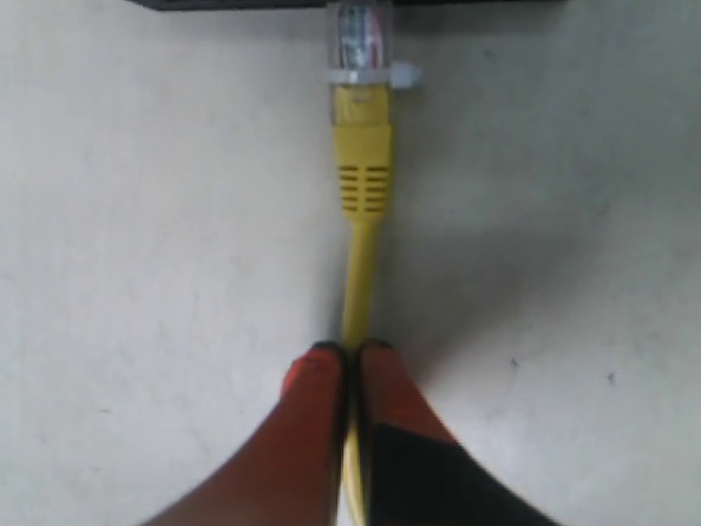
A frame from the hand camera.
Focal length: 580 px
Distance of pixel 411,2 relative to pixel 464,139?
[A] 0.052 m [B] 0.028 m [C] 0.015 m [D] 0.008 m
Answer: [B] 0.028 m
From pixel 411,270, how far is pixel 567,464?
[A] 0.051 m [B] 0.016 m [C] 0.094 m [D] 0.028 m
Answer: [A] 0.051 m
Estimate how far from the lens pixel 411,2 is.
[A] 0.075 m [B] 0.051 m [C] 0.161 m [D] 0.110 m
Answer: [D] 0.110 m
